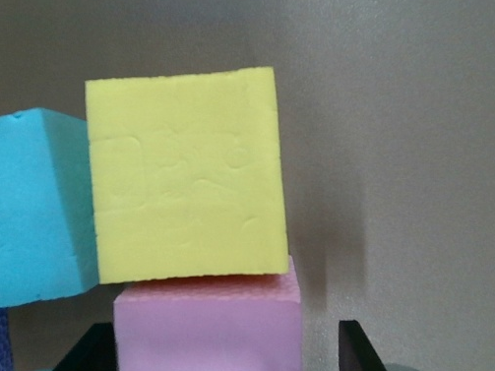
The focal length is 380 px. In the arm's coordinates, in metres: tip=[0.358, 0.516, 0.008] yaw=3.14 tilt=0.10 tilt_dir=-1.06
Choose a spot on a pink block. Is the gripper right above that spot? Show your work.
Pink block: at (208, 353)
Going straight down, the gripper lands at: (227, 326)
Offset right in the picture: about -0.001 m
Offset up in the picture: about 0.010 m, after correcting for the viewing angle (in raw pixels, the point is below the landing spot)
Picture right, in the arm's axes = (cos(yaw), sin(yaw)) = (cos(3.14), sin(3.14)) = (-1.000, 0.002)
Picture up, in the arm's axes = (-sin(yaw), cos(yaw)) = (-0.002, -1.000)
Move = offset right * picture right + offset up * picture up = -0.001 * (-1.000, 0.002) + 0.010 * (-0.002, -1.000) = (0.001, -0.010) m
Goal = tip + move = (0.358, 0.516) + (0.001, -0.010) = (0.359, 0.506) m
Distance to move = sqrt(0.001^2 + (-0.010)^2) = 0.010 m
Lined up (within 0.02 m)? 0.010 < 0.02, so yes
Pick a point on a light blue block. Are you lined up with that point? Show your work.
Light blue block: at (9, 212)
Going straight down, the gripper lands at: (227, 326)
Offset right in the picture: about -0.064 m
Offset up in the picture: about 0.054 m
Picture right, in the arm's axes = (cos(yaw), sin(yaw)) = (cos(3.14), sin(3.14)) = (-1.000, 0.002)
Picture up, in the arm's axes = (-sin(yaw), cos(yaw)) = (-0.002, -1.000)
Move = offset right * picture right + offset up * picture up = -0.064 * (-1.000, 0.002) + 0.054 * (-0.002, -1.000) = (0.064, -0.054) m
Goal = tip + move = (0.358, 0.516) + (0.064, -0.054) = (0.422, 0.462) m
Distance to move = sqrt(0.064^2 + (-0.054)^2) = 0.084 m
Lined up (within 0.02 m)? 0.084 >= 0.02, so no
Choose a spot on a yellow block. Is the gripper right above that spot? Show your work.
Yellow block: at (187, 176)
Going straight down, the gripper lands at: (227, 326)
Offset right in the picture: about -0.006 m
Offset up in the picture: about 0.064 m
Picture right, in the arm's axes = (cos(yaw), sin(yaw)) = (cos(3.14), sin(3.14)) = (-1.000, 0.002)
Picture up, in the arm's axes = (-sin(yaw), cos(yaw)) = (-0.002, -1.000)
Move = offset right * picture right + offset up * picture up = -0.006 * (-1.000, 0.002) + 0.064 * (-0.002, -1.000) = (0.006, -0.064) m
Goal = tip + move = (0.358, 0.516) + (0.006, -0.064) = (0.364, 0.452) m
Distance to move = sqrt(0.006^2 + (-0.064)^2) = 0.064 m
Lined up (within 0.02 m)? 0.064 >= 0.02, so no
